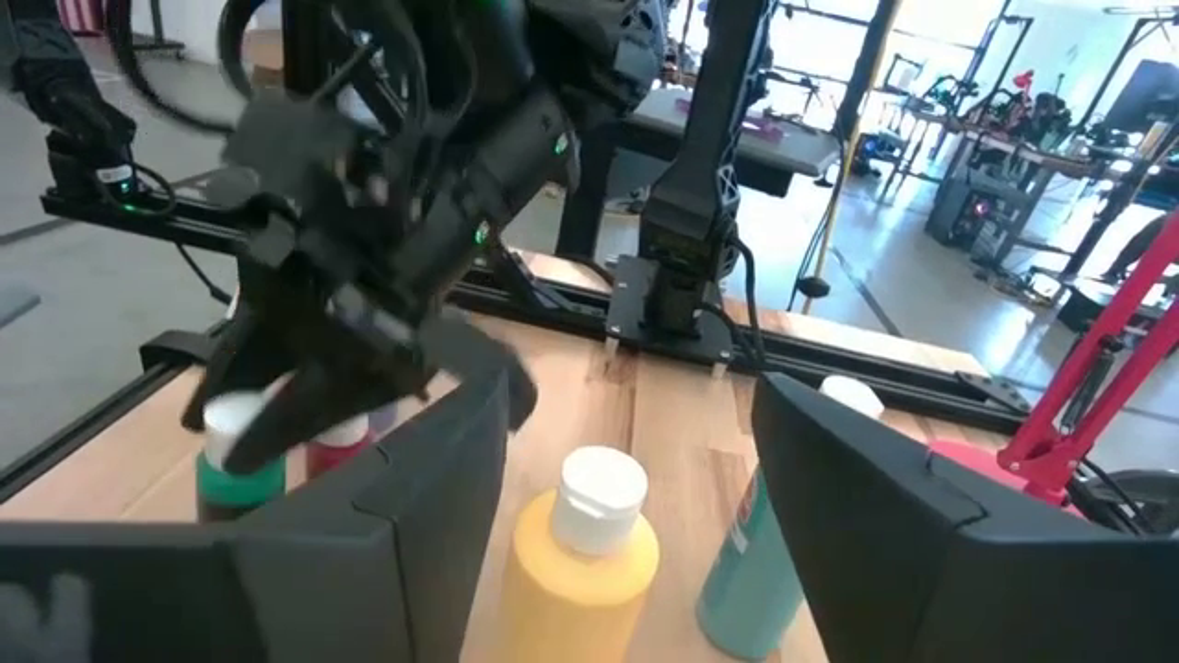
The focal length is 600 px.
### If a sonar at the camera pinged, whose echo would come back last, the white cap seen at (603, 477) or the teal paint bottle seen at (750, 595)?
The teal paint bottle.

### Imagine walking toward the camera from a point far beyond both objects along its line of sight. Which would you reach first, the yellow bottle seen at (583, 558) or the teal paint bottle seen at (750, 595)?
The teal paint bottle.

